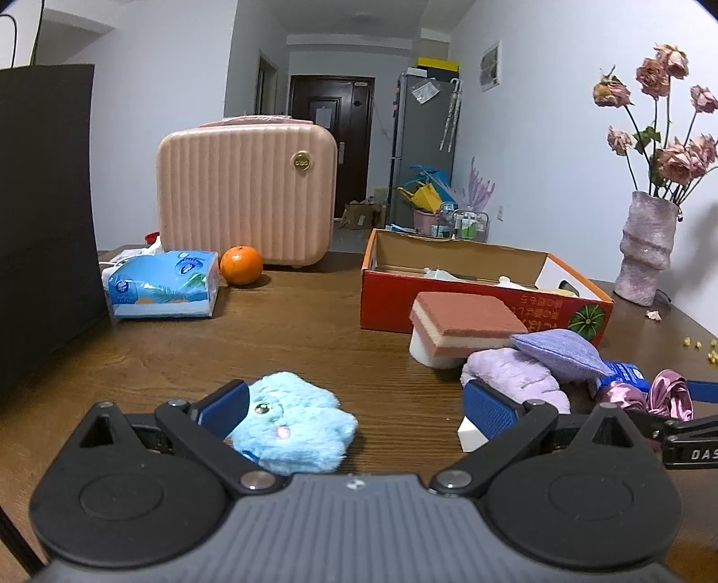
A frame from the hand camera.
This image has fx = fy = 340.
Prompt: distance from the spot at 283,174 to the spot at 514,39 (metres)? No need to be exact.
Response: 1.9

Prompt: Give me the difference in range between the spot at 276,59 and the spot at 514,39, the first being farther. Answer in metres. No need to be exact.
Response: 1.8

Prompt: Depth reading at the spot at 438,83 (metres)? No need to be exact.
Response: 2.5

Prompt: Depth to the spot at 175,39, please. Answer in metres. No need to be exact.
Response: 1.9

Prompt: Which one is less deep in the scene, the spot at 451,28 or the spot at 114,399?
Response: spot at 114,399

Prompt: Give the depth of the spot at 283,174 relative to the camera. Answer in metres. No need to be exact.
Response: 0.5

